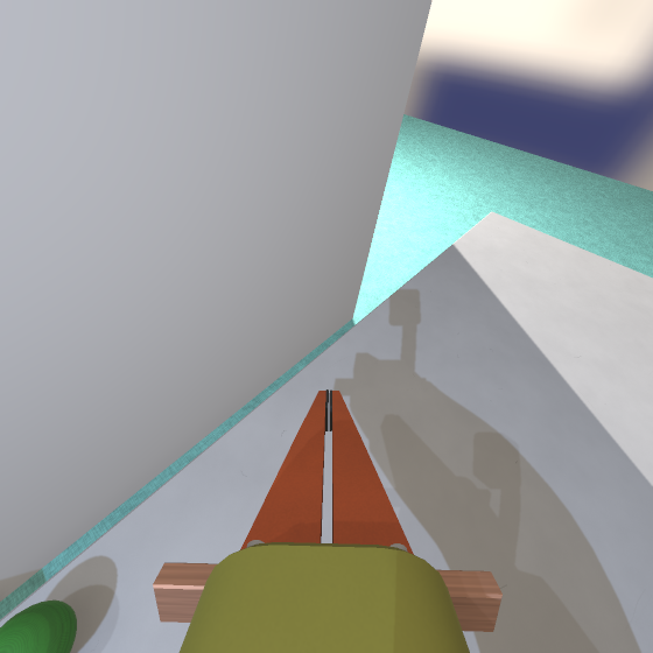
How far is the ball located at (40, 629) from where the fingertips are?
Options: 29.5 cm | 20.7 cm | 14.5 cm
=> 20.7 cm
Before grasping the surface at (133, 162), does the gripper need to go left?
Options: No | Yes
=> Yes
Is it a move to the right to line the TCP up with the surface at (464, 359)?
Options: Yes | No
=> Yes
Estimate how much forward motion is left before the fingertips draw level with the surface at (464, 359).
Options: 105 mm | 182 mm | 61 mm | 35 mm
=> 182 mm
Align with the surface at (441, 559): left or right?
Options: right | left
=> right
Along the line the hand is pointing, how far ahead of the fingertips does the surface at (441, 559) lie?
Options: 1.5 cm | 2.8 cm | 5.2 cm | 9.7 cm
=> 1.5 cm
